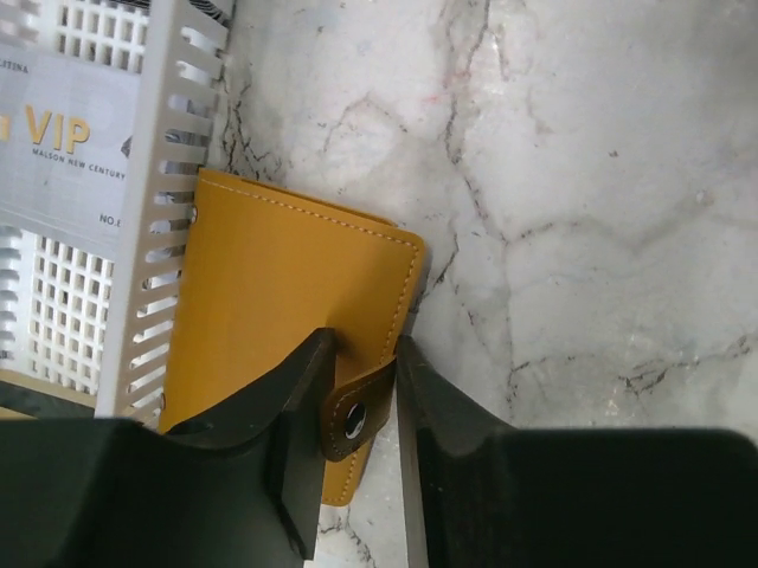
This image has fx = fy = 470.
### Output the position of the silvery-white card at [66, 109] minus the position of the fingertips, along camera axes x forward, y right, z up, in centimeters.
2.7, -11.5, 8.8

